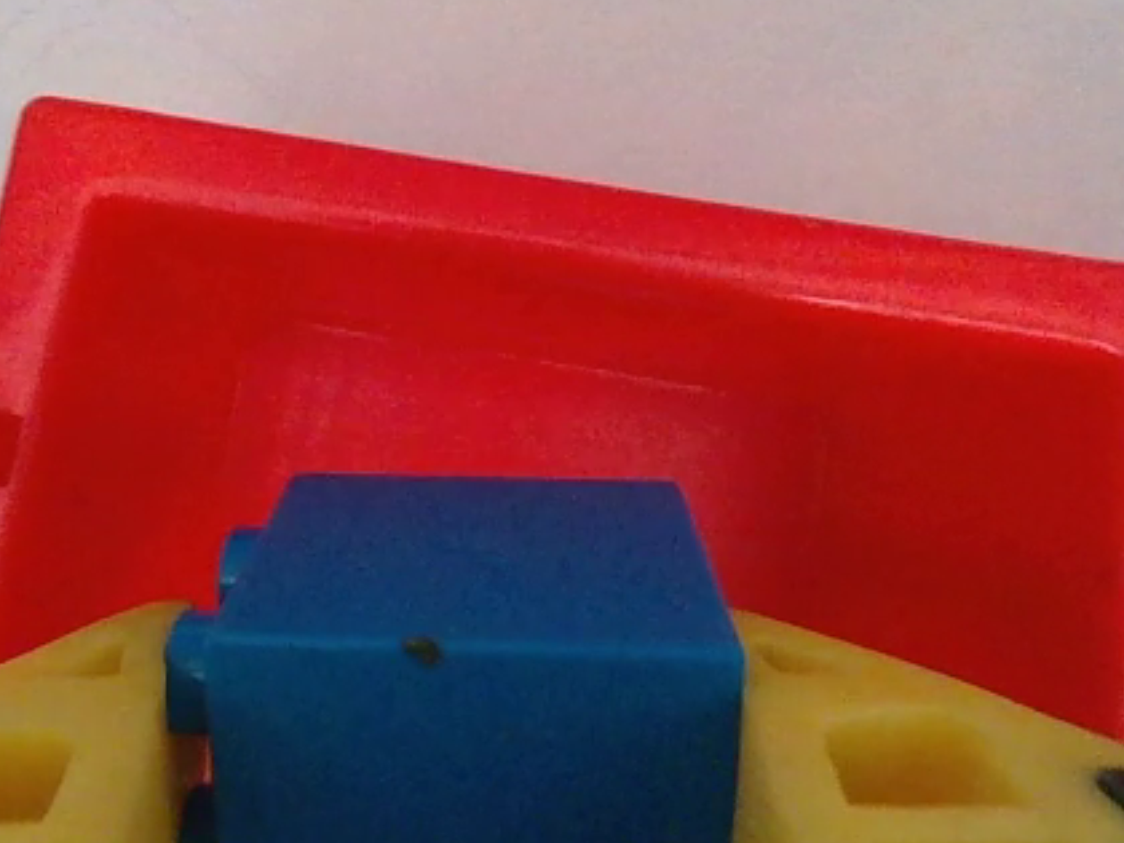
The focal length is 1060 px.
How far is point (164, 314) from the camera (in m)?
0.123
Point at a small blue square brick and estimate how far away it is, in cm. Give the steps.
Pixel: (466, 691)
Edges: (169, 698), (739, 698)
Size in pixels = 739 - 169 = 570 px
Actual size ~ 4.2 cm
Depth = focal length * actual size / size in pixels = 1060 * 4.2 / 570 = 7.8 cm
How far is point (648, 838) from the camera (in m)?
0.075
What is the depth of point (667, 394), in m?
0.166
